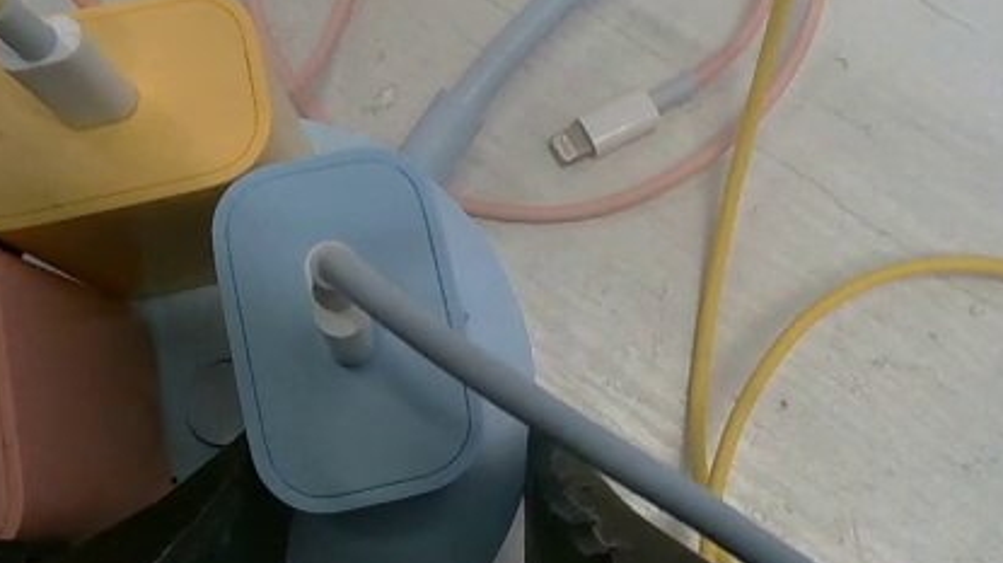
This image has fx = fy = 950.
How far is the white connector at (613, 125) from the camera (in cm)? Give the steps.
Physical span ≈ 2.1 cm
Endpoints: (552, 153), (655, 106)
Apparent span = √((655 − 552)² + (153 − 106)²) = 113 px
Distance = focal length × physical span ÷ apparent span = 950 × 2.1 ÷ 113 = 17.7 cm
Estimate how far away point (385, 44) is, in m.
0.18
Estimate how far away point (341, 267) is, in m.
0.09
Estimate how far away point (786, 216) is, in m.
0.17
